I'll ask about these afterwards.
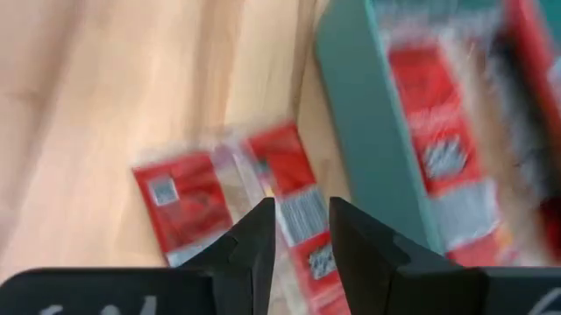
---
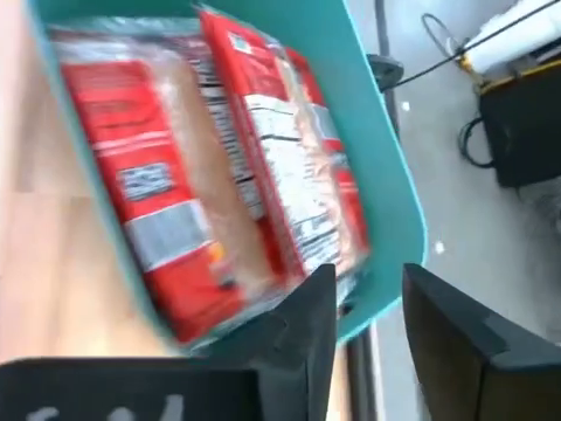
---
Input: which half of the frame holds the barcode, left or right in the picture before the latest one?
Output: left
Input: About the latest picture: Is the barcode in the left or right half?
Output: left
